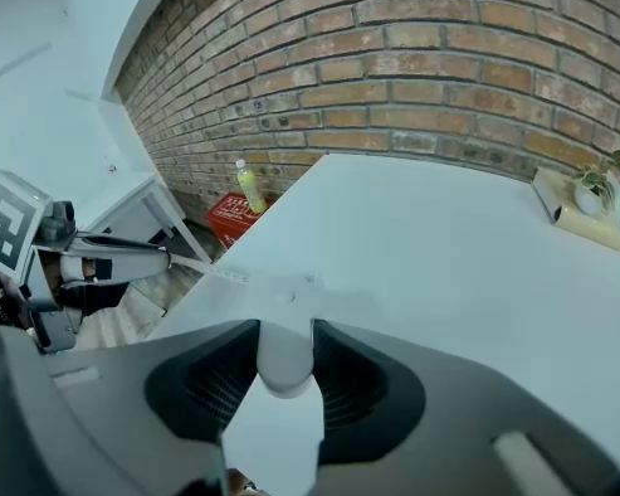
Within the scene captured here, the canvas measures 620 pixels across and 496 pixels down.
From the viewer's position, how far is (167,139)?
0.842 m

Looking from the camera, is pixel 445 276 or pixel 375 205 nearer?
pixel 445 276

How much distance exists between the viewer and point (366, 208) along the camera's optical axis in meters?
0.322

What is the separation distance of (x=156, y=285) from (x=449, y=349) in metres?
1.737

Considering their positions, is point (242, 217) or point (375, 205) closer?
point (375, 205)

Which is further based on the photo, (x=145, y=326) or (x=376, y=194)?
(x=145, y=326)

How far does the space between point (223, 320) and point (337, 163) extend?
429 mm

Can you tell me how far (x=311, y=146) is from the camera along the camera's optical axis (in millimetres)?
520

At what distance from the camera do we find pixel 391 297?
21.3 cm

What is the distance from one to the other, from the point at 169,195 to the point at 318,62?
1.698 meters

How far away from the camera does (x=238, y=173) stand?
0.603 metres

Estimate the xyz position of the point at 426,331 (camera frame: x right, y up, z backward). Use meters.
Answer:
(0.124, -0.089, -0.181)

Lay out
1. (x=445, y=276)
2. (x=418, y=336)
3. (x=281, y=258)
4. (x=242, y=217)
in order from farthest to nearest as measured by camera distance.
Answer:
(x=242, y=217) > (x=281, y=258) > (x=445, y=276) > (x=418, y=336)

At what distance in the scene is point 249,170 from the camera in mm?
604

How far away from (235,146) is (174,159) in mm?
674

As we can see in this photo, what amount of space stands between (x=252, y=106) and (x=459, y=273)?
67.1cm

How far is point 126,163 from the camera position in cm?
103.4

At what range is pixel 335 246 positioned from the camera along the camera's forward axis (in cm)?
27.8

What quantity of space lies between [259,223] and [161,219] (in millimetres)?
1705

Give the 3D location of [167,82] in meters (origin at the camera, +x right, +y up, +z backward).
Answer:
(-0.626, 0.736, -0.527)

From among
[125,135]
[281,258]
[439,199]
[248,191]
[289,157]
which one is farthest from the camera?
[125,135]

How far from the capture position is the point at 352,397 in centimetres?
7.8

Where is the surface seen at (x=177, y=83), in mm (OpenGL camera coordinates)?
(-549, 691, -519)
